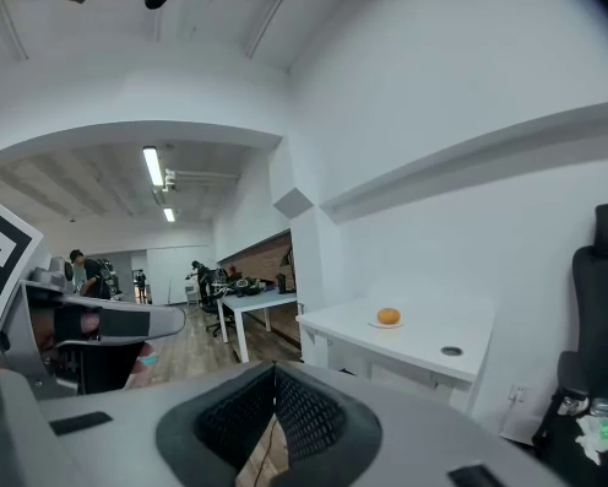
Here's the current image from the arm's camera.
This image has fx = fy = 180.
Q1. The spot at (x=145, y=233) vs the spot at (x=260, y=282): is the first one farther from the camera? Answer yes or no.
A1. Yes

Q2. Please report the distance between the lens and the spot at (x=267, y=230). Measure in metres. Number only.
A2. 2.39

Q3. From this vantage point, how far off is the spot at (x=173, y=118), in metres? Number only.
A3. 1.05

Q4. What distance separates the spot at (x=308, y=270) from the camera, in metres? Number only.
A4. 1.57

Q5. From the spot at (x=267, y=230), how far is the spot at (x=390, y=200), in metres? Number only.
A5. 1.61

Q6. I want to know how far the spot at (x=389, y=293) is from the camera. Measure in metres. Number only.
A6. 1.14

